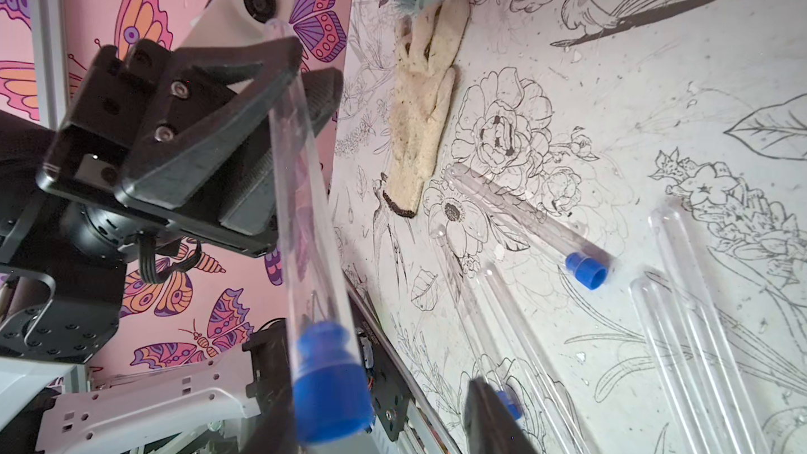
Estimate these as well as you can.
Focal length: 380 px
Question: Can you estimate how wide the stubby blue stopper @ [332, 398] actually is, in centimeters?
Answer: 1.5 centimeters

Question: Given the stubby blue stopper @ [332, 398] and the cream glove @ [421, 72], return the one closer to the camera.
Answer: the stubby blue stopper

